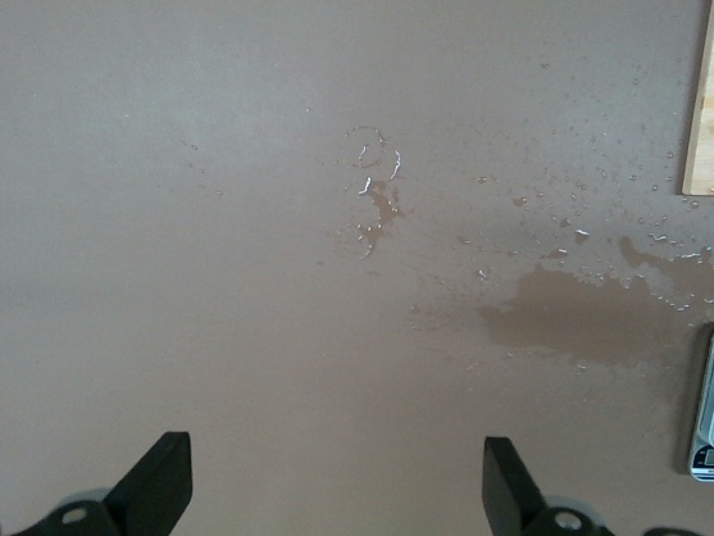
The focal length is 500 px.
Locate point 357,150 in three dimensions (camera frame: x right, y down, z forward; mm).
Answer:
(0, -130, 553)

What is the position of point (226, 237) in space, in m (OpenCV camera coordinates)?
(-0.151, -0.035, 0.578)

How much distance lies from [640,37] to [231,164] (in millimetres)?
461

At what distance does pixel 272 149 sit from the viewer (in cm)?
55.6

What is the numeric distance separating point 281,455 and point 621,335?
445mm

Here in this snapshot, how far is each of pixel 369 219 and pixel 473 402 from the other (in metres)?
0.258

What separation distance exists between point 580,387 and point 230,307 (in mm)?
436

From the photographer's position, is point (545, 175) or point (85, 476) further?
point (85, 476)

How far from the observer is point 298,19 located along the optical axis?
529 mm

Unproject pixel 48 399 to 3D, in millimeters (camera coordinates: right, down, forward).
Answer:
(-389, 166, 628)

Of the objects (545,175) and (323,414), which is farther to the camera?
(323,414)

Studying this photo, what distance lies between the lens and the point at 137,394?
2.041ft

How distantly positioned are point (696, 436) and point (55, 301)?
2.590 feet

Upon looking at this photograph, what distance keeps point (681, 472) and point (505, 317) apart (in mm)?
315

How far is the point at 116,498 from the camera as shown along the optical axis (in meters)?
0.114

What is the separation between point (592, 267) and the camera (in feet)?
1.865

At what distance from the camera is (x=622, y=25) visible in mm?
517

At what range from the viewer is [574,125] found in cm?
53.9

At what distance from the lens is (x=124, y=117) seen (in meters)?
0.555

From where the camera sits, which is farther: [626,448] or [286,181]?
[626,448]

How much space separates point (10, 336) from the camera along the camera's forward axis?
61.2 centimetres
